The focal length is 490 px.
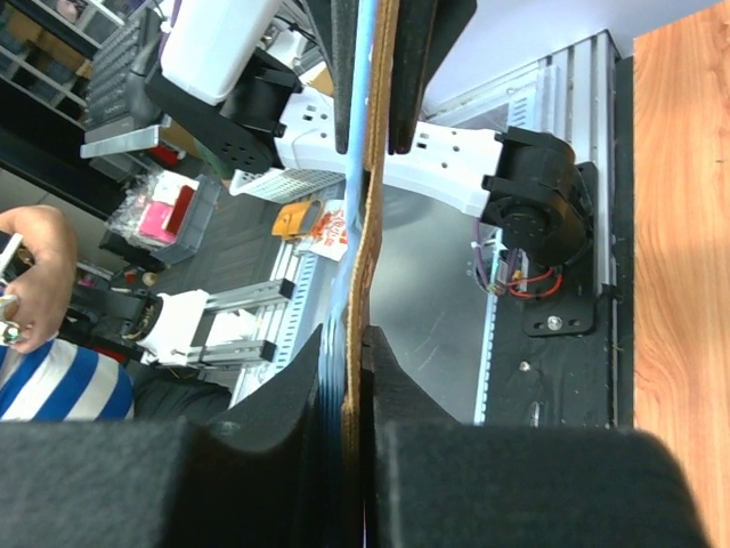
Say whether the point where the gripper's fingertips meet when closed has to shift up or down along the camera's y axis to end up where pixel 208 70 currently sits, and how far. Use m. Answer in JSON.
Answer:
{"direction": "up", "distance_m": 0.174}

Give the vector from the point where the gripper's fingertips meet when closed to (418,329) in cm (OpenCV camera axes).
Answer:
(6.9, 4.9, 44.7)

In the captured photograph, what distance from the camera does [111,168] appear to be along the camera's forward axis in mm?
4401

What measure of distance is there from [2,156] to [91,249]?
896 millimetres

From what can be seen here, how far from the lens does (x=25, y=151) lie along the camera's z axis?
3.61m

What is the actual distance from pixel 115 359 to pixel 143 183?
2.98 meters

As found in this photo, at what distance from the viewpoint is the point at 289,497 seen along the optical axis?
0.213 feet

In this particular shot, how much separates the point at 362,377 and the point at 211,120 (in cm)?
37.2

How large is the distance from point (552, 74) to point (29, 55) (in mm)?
4616

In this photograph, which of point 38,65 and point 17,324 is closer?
point 17,324

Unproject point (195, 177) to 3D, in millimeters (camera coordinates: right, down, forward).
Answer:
(-1367, -779, 3977)

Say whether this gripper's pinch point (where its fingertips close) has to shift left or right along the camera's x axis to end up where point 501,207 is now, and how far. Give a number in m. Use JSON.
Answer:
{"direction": "right", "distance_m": 0.121}

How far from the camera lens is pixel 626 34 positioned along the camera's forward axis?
0.60 metres

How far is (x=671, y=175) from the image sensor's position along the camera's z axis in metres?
0.47

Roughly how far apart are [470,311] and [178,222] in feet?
10.68

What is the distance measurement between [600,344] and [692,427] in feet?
0.32

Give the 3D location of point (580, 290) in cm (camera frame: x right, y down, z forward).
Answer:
(20.7, 1.6, 46.8)

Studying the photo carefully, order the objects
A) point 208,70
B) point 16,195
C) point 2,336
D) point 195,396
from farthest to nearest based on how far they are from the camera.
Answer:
1. point 16,195
2. point 195,396
3. point 2,336
4. point 208,70

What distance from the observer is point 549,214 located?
404 mm

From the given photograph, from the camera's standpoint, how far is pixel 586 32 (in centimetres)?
61.7

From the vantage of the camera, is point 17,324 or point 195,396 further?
point 195,396

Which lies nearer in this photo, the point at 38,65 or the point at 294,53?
the point at 294,53

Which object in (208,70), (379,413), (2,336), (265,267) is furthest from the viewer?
(265,267)

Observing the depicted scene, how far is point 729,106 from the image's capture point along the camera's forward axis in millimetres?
456

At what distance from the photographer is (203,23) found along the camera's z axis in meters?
0.33

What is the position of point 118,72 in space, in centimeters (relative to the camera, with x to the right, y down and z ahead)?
(-31.8, -25.9, 63.0)

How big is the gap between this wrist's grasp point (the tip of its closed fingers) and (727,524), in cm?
33.9
